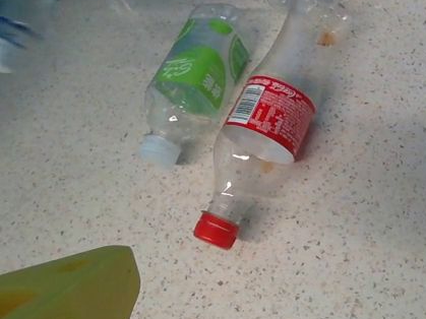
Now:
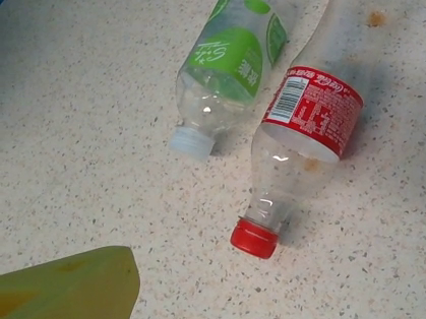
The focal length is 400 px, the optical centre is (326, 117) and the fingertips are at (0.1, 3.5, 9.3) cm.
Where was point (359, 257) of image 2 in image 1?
[313, 246]
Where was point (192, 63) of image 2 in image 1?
[160, 78]
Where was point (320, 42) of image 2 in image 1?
[276, 56]
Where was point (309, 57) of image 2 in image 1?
[266, 68]
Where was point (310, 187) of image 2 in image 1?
[269, 187]
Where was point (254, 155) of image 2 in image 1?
[217, 161]
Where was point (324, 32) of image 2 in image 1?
[280, 47]
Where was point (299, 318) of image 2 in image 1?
[258, 306]
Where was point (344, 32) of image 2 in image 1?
[297, 48]
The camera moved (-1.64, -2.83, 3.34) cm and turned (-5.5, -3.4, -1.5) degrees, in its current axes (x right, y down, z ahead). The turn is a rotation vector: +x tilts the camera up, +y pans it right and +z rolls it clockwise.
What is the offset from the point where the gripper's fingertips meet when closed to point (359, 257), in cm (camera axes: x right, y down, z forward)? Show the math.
Same point in image 1: (313, 246)
Lens distortion: small
Corrected for the turn = (313, 246) rotated by (5.5, 3.4, 1.5) degrees = (334, 205)
Shift in y = 205 - 257 = -52 px
Pixels from centre = 205 - 117 = 88 px
Depth = (focal length · move down - pixels from centre · move ahead) / shift = (400 · (-2.83) - 88 · 3.34) / (-52) = (-1132 - 293.92) / (-52) = -1425.92 / (-52) = 27.4 cm
Right of the camera = (x - centre x) · depth / focal length = (359 - 326) · 27.4 / 400 = 2.3 cm
Down from the camera = (y - centre y) · depth / focal length = (257 - 117) · 27.4 / 400 = 9.6 cm
From the fingertips = (right, down, depth) - fingertips = (2.3, 9.6, 27.4) - (0.1, 3.5, 9.3) = (2.2, 6.1, 18.1) cm
Between the fingers? no
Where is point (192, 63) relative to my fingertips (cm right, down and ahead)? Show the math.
Same point in image 1: (160, 78)
Lens distortion: small
Corrected for the turn = (160, 78) rotated by (5.5, 3.4, 1.5) degrees = (187, 36)
Shift in y = 36 - 63 = -27 px
Pixels from centre = 36 - 117 = -81 px
Depth = (focal length · move down - pixels from centre · move ahead) / shift = (400 · (-2.83) - (-81) · 3.34) / (-27) = (-1132 - (-270.54)) / (-27) = -861.46 / (-27) = 31.9 cm
Right of the camera = (x - centre x) · depth / focal length = (192 - 326) · 31.9 / 400 = -10.7 cm
Down from the camera = (y - centre y) · depth / focal length = (63 - 117) · 31.9 / 400 = -4.3 cm
From the fingertips = (right, down, depth) - fingertips = (-10.7, -4.3, 31.9) - (0.1, 3.5, 9.3) = (-10.8, -7.8, 22.6) cm
Between the fingers? no
